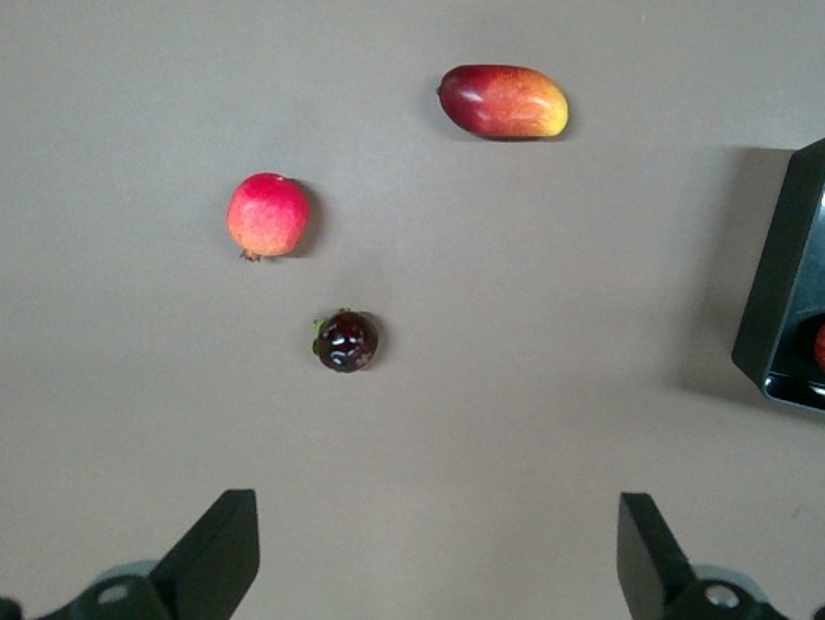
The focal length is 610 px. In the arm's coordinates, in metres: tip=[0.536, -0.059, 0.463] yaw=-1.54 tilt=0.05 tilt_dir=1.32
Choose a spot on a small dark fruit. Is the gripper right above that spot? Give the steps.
Small dark fruit: at (343, 339)
Spot straight below the gripper: (489, 319)
Error right in the picture ≈ -0.140 m
Error up in the picture ≈ -0.011 m
Picture right, in the arm's axes = (cos(yaw), sin(yaw)) = (cos(-1.54), sin(-1.54)) = (0.031, -1.000)
Picture up, in the arm's axes = (-sin(yaw), cos(yaw)) = (1.000, 0.031)
Move = error right × picture right + error up × picture up = -0.140 × (0.031, -1.000) + (-0.011) × (1.000, 0.031) = (-0.015, 0.140) m
Goal = tip + move = (0.536, -0.059) + (-0.015, 0.140) = (0.521, 0.081) m
Distance to move = √((-0.015)² + 0.140²) = 0.141 m
Lined up (within 0.02 m)? 0.141 ≥ 0.02, so no
